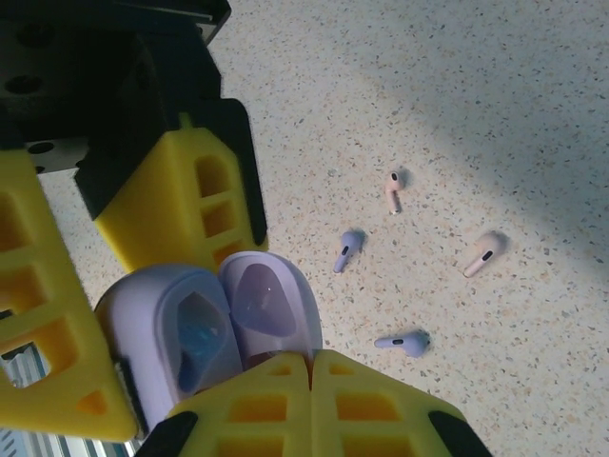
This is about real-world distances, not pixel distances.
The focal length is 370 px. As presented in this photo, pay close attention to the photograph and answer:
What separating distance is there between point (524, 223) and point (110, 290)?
10.00 inches

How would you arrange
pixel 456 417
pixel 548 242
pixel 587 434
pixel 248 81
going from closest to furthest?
pixel 456 417 → pixel 587 434 → pixel 548 242 → pixel 248 81

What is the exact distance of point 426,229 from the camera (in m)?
0.27

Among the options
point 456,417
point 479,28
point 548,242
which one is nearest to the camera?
point 456,417

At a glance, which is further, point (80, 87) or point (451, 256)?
point (451, 256)

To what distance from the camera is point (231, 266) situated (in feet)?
0.30

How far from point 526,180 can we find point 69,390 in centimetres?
27.8

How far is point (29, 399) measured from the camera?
0.213ft

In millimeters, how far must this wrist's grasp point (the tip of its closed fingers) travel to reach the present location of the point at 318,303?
199

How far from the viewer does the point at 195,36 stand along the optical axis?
0.10m

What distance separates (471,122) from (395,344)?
0.570ft

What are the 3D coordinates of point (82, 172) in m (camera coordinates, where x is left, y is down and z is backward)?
(0.068, -0.018, -0.112)

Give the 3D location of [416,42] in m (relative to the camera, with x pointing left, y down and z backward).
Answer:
(-0.095, -0.163, -0.317)

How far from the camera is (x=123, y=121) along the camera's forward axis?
0.311 ft

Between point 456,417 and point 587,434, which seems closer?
point 456,417

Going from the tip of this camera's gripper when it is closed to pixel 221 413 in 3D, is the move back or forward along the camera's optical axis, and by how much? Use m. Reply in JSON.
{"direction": "back", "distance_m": 0.029}

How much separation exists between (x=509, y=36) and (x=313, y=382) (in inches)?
12.57

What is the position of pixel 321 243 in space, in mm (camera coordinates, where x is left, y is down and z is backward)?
(-12, 9, -304)

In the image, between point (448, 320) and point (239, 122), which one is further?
point (448, 320)

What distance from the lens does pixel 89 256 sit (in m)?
0.41

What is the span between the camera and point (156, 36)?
0.09m

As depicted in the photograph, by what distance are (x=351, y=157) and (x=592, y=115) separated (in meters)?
0.17

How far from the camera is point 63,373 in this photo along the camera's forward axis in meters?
0.07

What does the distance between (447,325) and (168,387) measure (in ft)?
0.72

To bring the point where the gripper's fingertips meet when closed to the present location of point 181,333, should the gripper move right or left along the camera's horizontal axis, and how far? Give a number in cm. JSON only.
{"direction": "left", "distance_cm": 2.8}

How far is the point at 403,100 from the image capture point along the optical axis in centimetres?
30.7

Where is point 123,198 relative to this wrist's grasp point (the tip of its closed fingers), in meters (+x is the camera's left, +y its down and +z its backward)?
(0.051, -0.044, -0.008)
